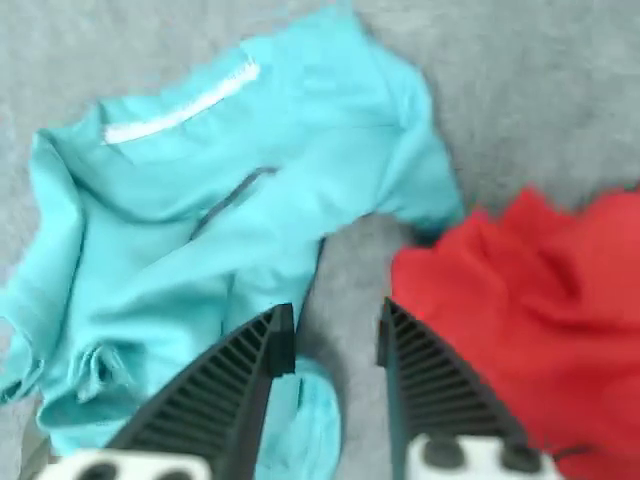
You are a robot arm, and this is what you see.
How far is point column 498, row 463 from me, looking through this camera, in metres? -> 0.072 m
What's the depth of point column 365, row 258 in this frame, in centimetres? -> 26.0 cm
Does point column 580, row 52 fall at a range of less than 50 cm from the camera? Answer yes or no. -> Yes
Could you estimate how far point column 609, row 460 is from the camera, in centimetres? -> 21.3 cm
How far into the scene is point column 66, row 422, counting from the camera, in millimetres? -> 198 mm
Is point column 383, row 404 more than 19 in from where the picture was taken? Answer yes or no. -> No
